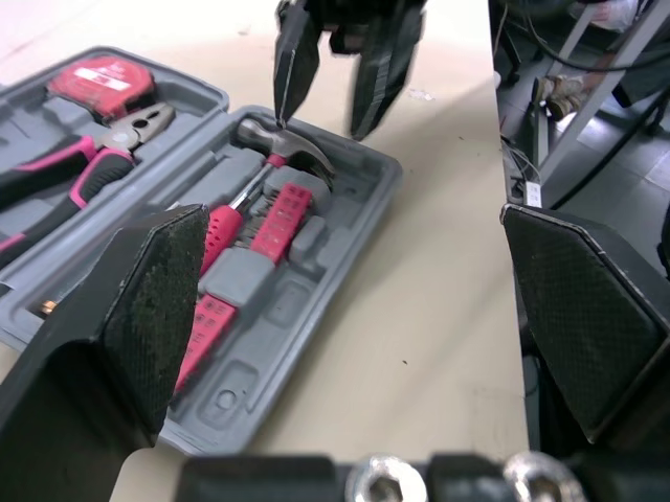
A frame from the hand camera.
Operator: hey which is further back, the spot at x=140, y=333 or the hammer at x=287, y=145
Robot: The hammer at x=287, y=145 is farther.
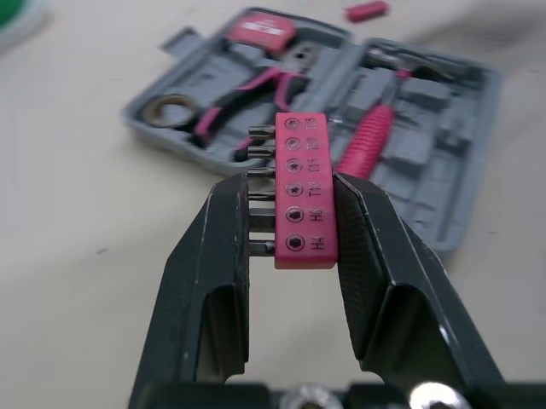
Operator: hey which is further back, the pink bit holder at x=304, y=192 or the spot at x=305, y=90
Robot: The spot at x=305, y=90 is farther.
